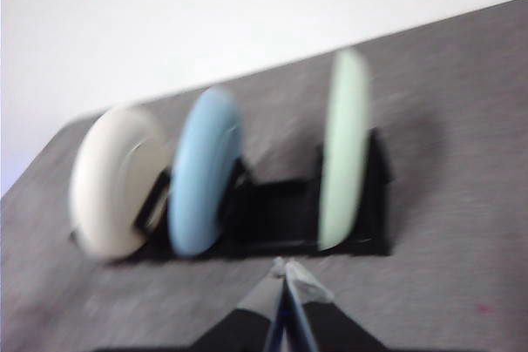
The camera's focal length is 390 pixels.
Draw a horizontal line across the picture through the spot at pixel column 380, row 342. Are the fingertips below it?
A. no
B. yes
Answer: A. no
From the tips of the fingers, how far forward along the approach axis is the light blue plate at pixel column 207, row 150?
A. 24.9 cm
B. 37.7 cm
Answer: A. 24.9 cm
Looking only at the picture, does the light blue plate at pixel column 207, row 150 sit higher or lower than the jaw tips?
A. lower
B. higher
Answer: B. higher
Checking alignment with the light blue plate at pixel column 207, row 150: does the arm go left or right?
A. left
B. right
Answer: A. left
